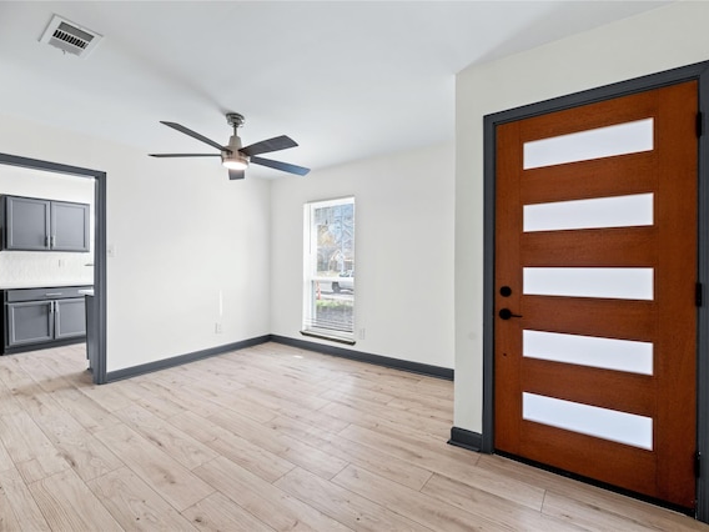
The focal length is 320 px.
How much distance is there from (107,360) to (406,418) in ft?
10.5

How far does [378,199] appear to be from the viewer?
4082mm

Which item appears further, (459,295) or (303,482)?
(459,295)

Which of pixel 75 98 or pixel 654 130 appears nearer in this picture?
pixel 654 130

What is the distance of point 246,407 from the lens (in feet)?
9.65

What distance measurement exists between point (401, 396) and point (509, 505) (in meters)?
1.49

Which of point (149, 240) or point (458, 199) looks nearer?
point (458, 199)

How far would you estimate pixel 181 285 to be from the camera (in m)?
4.29

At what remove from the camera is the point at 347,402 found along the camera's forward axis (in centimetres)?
301

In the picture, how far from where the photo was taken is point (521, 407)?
2061 millimetres

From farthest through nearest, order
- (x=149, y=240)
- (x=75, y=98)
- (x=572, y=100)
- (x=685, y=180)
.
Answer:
1. (x=149, y=240)
2. (x=75, y=98)
3. (x=572, y=100)
4. (x=685, y=180)

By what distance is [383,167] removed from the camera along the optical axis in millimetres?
4036

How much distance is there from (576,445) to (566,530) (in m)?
0.53

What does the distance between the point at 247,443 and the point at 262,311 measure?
3.01 metres

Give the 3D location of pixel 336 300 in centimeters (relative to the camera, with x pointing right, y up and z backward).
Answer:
(-24, -49, -466)

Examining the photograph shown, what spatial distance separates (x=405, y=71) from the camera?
2.27 meters

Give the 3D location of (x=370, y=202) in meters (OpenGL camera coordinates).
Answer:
(0.22, 0.81, -4.16)

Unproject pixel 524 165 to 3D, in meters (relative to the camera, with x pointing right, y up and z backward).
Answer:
(1.12, 0.66, -2.06)

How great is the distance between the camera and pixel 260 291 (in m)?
5.21

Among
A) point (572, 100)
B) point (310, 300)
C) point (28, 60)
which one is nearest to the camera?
point (572, 100)

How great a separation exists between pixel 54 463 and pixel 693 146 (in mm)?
4122

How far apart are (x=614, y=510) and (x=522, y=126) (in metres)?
2.24

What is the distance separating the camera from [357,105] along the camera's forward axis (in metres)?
2.78
